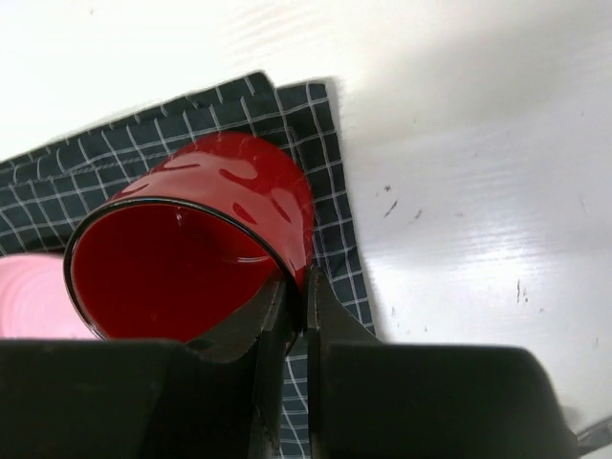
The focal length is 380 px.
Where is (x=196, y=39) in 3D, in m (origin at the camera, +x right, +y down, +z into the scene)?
(-0.058, -0.091, 0.182)

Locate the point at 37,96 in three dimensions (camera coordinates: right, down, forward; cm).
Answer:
(-15.5, -7.3, 20.8)

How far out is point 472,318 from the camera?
218mm

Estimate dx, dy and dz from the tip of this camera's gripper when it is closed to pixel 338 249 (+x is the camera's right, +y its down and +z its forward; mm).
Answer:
(19, -7, 60)

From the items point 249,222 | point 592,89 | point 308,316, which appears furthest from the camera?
point 592,89

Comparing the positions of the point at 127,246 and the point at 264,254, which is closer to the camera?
the point at 127,246

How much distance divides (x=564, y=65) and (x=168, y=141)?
0.628ft

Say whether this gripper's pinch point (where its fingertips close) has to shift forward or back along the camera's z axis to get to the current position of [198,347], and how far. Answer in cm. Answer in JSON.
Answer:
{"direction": "back", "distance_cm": 7.7}

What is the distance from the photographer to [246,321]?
0.294 ft

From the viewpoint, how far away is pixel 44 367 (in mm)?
32

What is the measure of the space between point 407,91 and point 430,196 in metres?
0.05

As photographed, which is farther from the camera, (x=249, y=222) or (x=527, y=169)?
(x=527, y=169)

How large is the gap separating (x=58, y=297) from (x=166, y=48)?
7.50 inches

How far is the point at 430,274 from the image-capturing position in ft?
0.69

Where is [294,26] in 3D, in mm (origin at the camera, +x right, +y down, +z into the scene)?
(-9, -92, 172)

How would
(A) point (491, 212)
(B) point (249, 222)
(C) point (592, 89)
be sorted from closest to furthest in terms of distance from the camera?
1. (B) point (249, 222)
2. (C) point (592, 89)
3. (A) point (491, 212)

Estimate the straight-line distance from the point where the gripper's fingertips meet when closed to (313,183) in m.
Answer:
0.06

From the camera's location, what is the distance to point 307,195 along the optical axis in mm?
184

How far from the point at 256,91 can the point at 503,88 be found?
11.5 centimetres

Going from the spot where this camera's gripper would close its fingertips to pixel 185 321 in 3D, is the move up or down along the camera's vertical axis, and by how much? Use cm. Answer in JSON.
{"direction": "down", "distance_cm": 2.2}

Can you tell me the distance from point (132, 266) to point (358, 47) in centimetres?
13.9

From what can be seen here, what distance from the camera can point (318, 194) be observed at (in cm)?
19.8

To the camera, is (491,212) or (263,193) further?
(491,212)

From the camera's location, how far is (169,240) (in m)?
0.18

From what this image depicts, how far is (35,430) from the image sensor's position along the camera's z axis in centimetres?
2.9

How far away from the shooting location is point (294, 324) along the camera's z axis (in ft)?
0.44

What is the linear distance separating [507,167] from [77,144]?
0.23m
